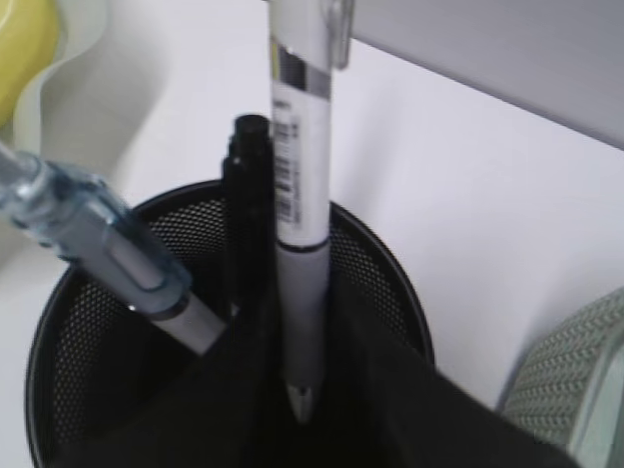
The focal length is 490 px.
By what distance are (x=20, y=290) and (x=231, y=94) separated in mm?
119

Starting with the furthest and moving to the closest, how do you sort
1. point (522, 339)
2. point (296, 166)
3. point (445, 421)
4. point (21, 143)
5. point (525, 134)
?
point (525, 134) → point (522, 339) → point (21, 143) → point (296, 166) → point (445, 421)

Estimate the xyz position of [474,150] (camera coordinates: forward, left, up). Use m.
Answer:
(0.230, -0.077, 0.039)

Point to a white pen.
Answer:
(302, 197)

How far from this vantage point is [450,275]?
0.21 metres

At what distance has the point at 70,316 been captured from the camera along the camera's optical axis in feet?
0.35

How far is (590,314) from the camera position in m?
0.16

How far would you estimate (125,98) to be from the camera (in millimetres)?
220

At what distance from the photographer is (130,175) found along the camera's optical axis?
0.21m

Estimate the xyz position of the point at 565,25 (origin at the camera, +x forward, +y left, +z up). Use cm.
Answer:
(20.0, -10.4, 8.5)

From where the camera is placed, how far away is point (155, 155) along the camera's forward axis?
21.4 centimetres

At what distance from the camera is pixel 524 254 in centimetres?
21.8

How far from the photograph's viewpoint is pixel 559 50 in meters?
0.21

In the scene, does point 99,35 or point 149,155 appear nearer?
point 99,35

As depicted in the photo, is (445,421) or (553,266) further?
(553,266)

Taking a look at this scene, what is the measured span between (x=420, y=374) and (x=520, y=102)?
0.20 metres

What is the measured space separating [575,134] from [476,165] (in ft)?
0.18

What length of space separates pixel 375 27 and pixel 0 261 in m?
0.19
